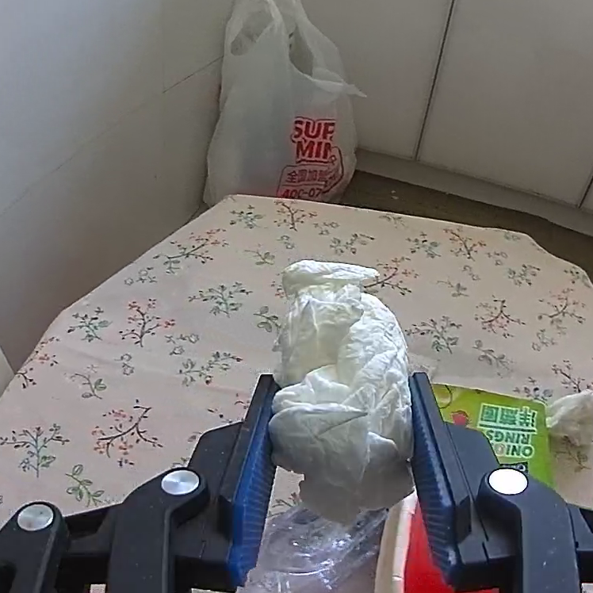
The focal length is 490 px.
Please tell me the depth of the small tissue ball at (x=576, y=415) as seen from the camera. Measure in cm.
34.6
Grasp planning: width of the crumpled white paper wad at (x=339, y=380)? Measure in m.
0.031
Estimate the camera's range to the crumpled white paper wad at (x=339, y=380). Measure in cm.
10.8
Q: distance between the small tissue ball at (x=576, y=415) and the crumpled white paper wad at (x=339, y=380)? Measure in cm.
31.7
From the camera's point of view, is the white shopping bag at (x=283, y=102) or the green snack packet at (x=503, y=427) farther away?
white shopping bag
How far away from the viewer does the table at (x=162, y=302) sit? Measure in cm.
43.1
